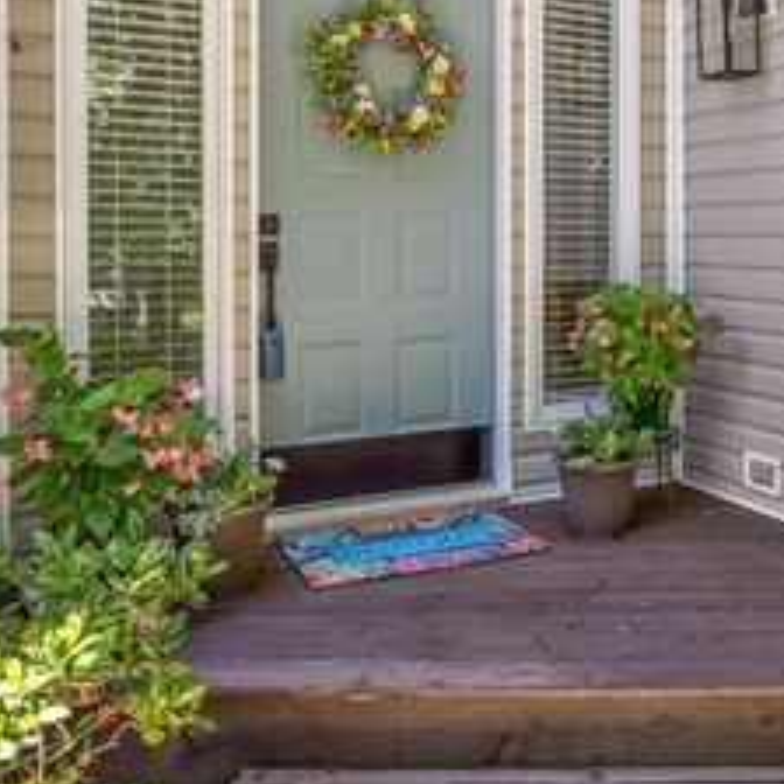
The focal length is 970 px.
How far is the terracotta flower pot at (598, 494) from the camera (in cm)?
333.4
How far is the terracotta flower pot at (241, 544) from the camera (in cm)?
284.0
